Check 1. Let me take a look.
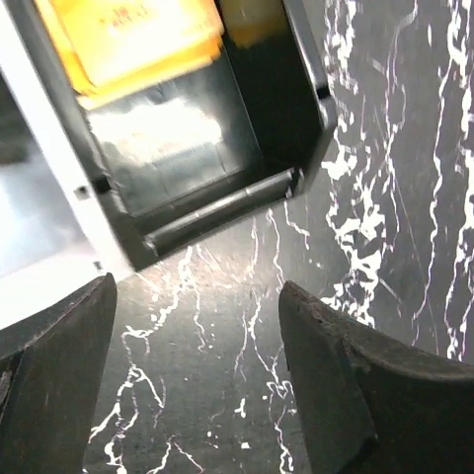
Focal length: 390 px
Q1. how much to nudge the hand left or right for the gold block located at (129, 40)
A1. Left by 3.9 centimetres

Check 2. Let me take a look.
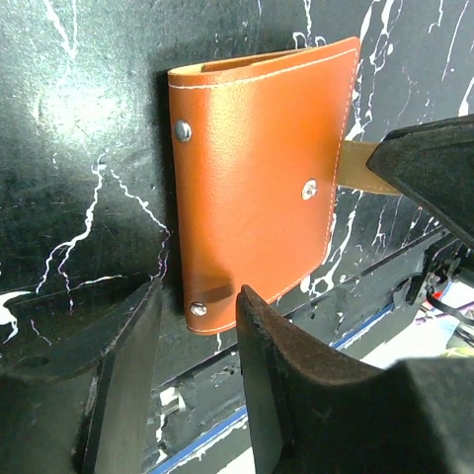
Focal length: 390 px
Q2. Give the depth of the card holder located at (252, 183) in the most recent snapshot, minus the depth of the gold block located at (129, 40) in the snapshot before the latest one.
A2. -8.5 centimetres

